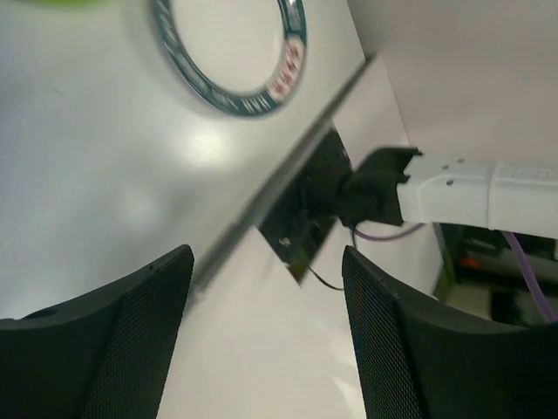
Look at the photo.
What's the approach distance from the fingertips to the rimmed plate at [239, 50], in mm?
283 mm from the fingertips.
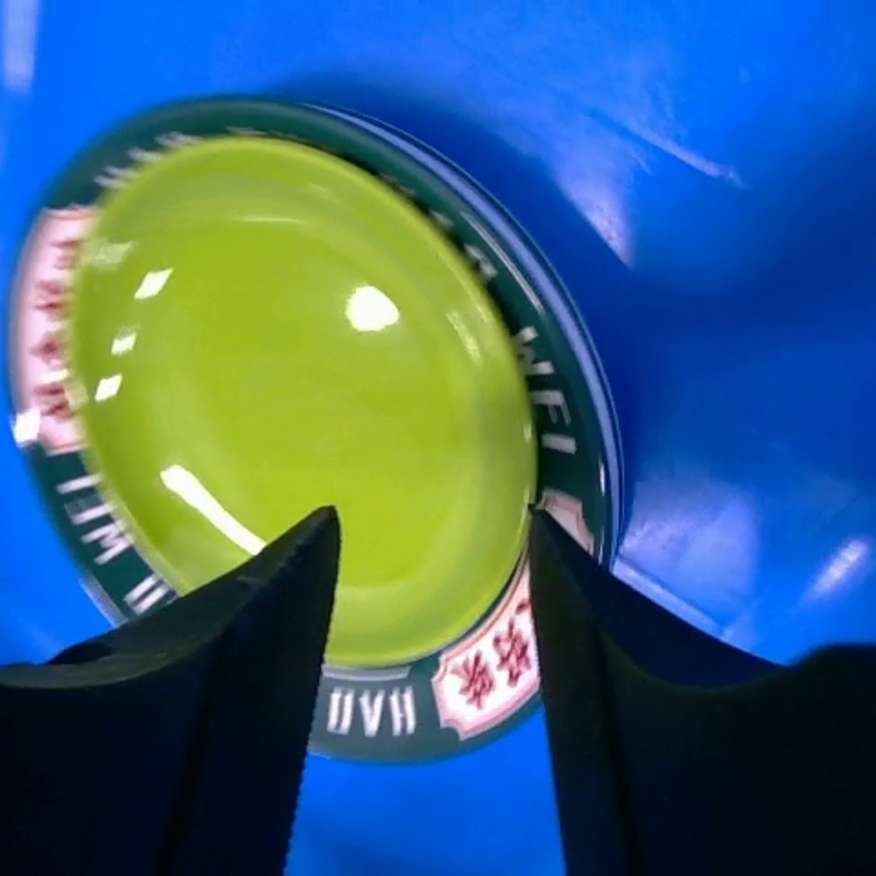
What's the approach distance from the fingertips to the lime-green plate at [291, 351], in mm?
58 mm from the fingertips.
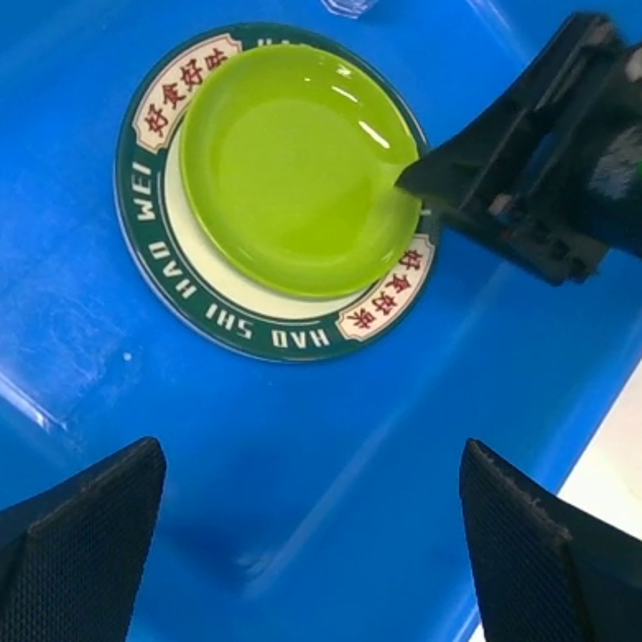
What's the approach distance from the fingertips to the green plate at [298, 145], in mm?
268 mm from the fingertips.
